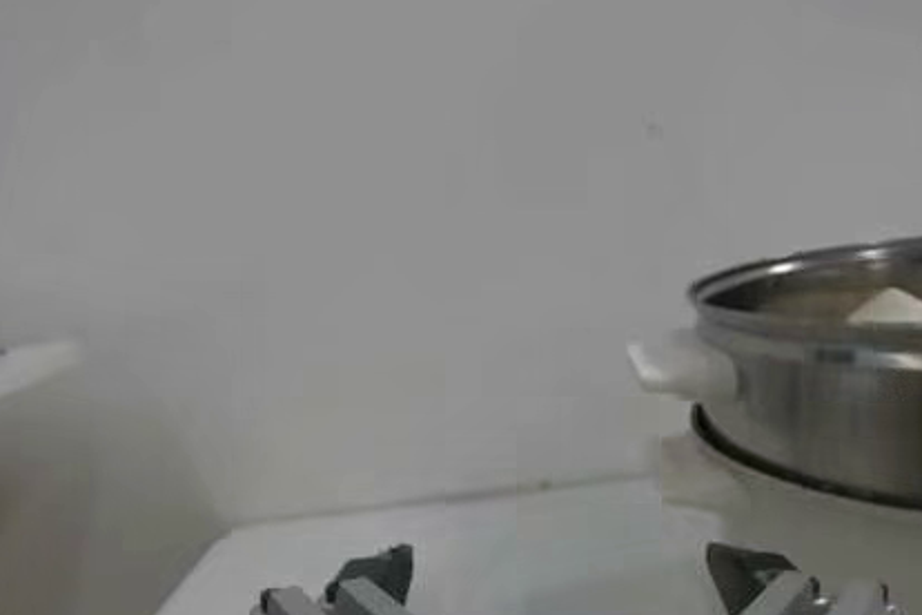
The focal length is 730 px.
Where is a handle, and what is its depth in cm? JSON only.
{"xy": [682, 368], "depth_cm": 35.2}
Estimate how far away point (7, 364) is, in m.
0.55
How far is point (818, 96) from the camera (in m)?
0.63
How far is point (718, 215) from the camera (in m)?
0.66
